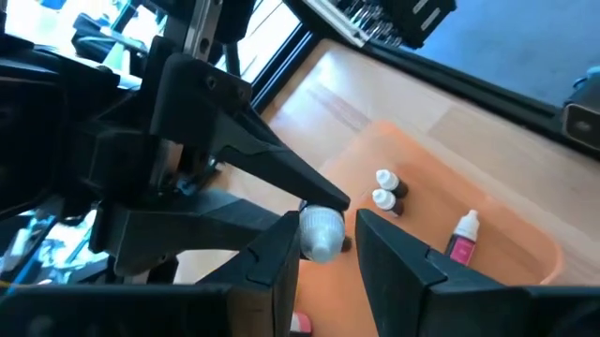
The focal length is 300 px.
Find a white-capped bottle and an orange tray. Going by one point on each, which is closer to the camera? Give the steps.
White-capped bottle: at (321, 230), depth ~ 10.9 cm
Orange tray: at (506, 245), depth ~ 24.1 cm
Depths: 10.9 < 24.1
Closer: white-capped bottle
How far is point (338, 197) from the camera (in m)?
0.121
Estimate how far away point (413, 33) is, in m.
0.595
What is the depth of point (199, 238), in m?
0.126
